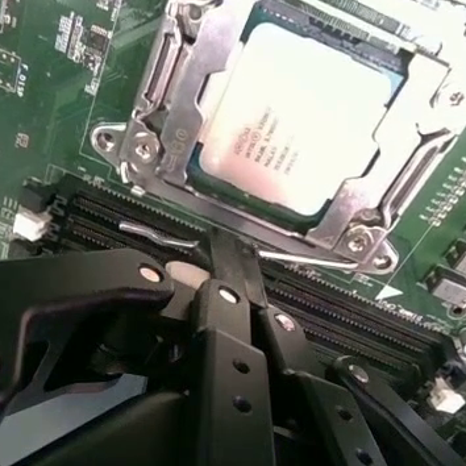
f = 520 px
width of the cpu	2 in
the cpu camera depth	5 in
